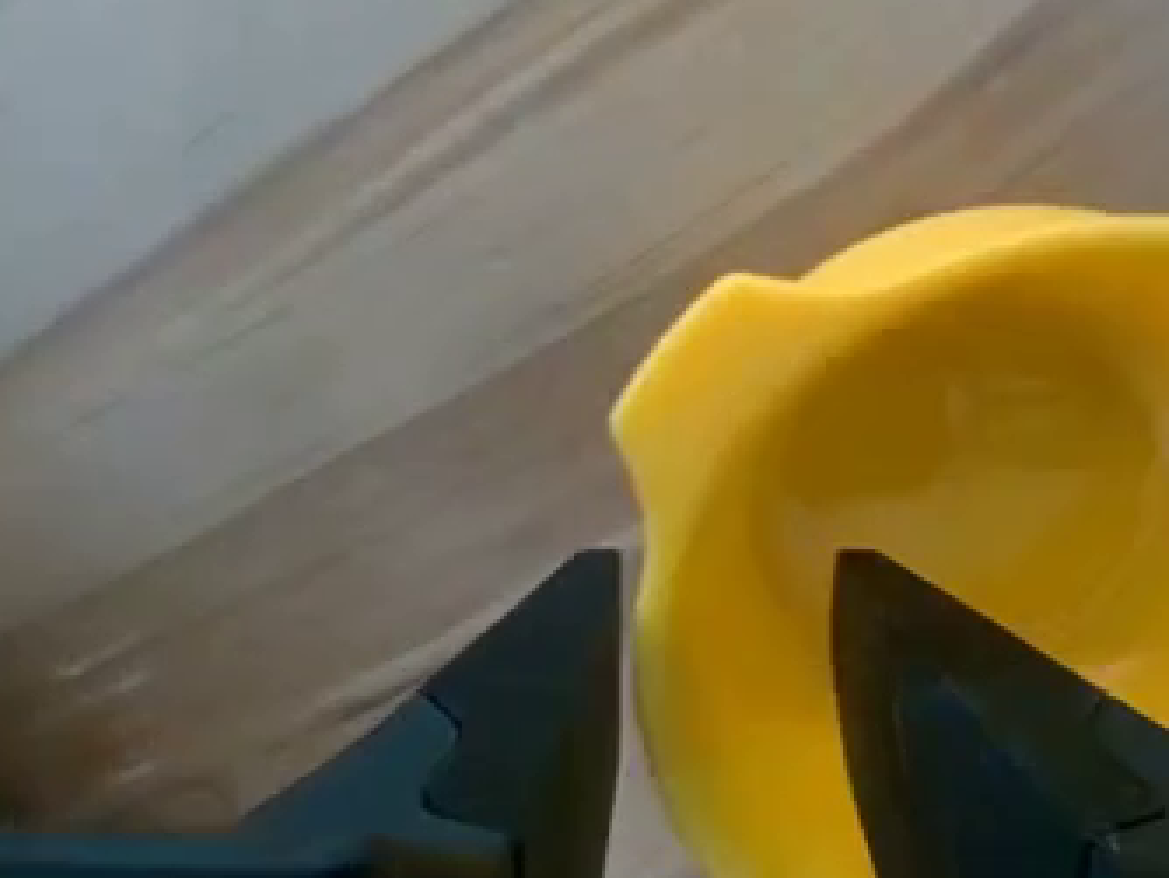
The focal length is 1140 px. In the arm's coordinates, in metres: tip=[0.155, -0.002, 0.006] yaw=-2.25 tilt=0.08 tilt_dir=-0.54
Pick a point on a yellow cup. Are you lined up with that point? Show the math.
Yellow cup: pixel (1125, 414)
Where the gripper would land: (742, 606)
Error right in the image ≈ 0.042 m
Error up in the image ≈ 0.015 m
Image right, in the arm's axes = (cos(yaw), sin(yaw)) = (cos(-2.25), sin(-2.25)) = (-0.628, -0.778)
Image up, in the arm's axes = (-sin(yaw), cos(yaw)) = (0.778, -0.628)
Move = error right × image right + error up × image up = 0.042 × (-0.628, -0.778) + 0.015 × (0.778, -0.628) = (-0.015, -0.042) m
New position = tip + move = (0.155, -0.002) + (-0.015, -0.042) = (0.140, -0.044) m
Distance to move = √((-0.015)² + (-0.042)²) = 0.045 m
Lined up (within 0.02 m)? 0.045 ≥ 0.02, so no
